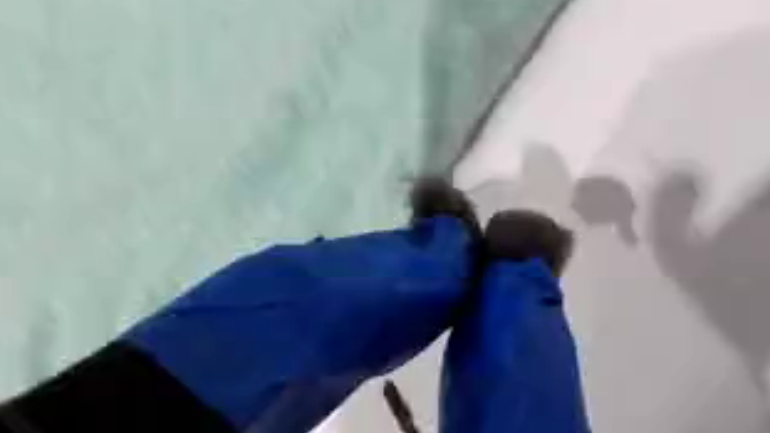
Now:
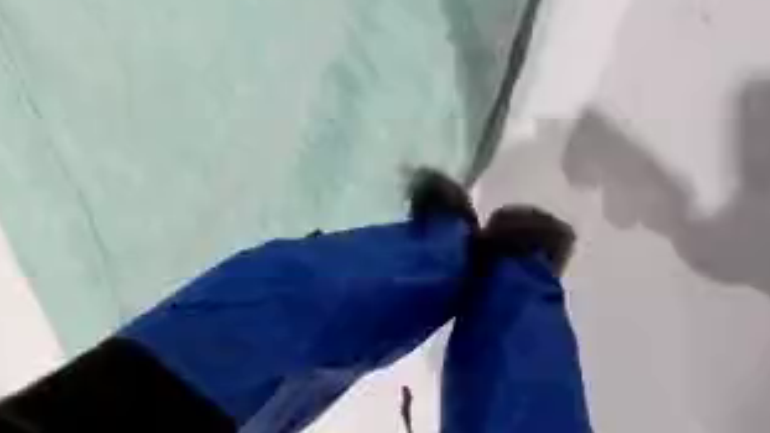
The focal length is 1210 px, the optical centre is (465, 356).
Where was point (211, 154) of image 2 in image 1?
[134, 136]
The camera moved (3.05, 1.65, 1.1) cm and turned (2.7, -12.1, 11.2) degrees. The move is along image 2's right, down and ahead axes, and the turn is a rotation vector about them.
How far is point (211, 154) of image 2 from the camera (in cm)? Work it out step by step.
Same point in image 1: (134, 136)
Lens distortion: small
Without the rotation = (134, 136) rotated by (-2.7, 12.1, -11.2) degrees = (368, 242)
Parallax in x = 368 − 211 = 157 px
Pixels from centre = 368 − 465 = -97 px
Depth = (focal length × move right − pixels from centre × move ahead) ÷ parallax = (1210 × 3.05 − (-97) × 1.1) ÷ 157 = (3690.5 − (-106.7)) ÷ 157 = 3797.2 ÷ 157 = 24.2 cm
